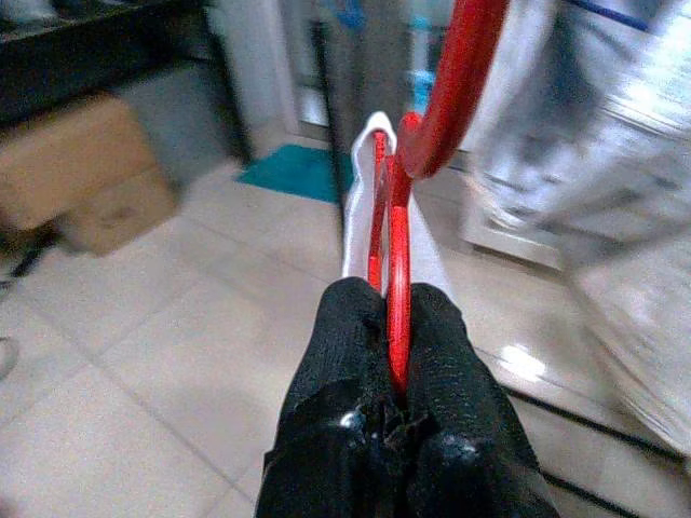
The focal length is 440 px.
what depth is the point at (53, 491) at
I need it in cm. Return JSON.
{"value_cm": 86.1}
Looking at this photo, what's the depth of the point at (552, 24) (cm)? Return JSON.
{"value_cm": 45.2}
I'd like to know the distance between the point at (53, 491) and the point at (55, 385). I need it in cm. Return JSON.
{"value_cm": 26.8}
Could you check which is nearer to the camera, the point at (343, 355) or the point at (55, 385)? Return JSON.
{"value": "point at (343, 355)"}
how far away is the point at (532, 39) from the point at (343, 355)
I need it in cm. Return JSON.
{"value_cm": 49.7}
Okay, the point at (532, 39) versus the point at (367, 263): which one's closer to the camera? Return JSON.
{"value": "point at (367, 263)"}
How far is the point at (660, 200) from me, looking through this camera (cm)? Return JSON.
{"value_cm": 39.8}
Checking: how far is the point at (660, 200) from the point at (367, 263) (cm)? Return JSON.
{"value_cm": 38.7}
